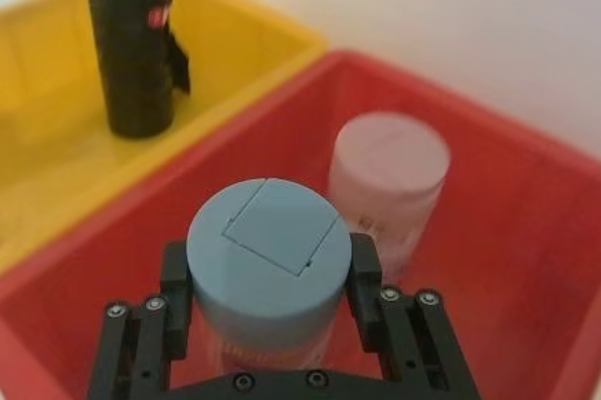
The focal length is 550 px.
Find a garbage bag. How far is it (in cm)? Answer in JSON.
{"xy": [130, 21], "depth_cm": 29.6}
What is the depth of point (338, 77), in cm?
31.7
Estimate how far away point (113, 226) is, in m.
0.221
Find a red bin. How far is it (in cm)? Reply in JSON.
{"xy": [524, 225], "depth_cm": 28.3}
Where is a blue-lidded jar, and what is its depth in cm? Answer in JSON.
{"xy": [265, 251], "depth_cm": 16.0}
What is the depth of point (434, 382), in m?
0.132
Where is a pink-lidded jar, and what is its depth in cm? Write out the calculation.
Position in the image: (389, 170)
Endpoints: (330, 167), (430, 213)
Span in the image = √((430 - 330)² + (213 - 167)²) = 110 px
Actual span ≈ 4.7 cm
Distance = focal length × actual span / span in the image = 550 × 4.7 / 110 = 23.5 cm
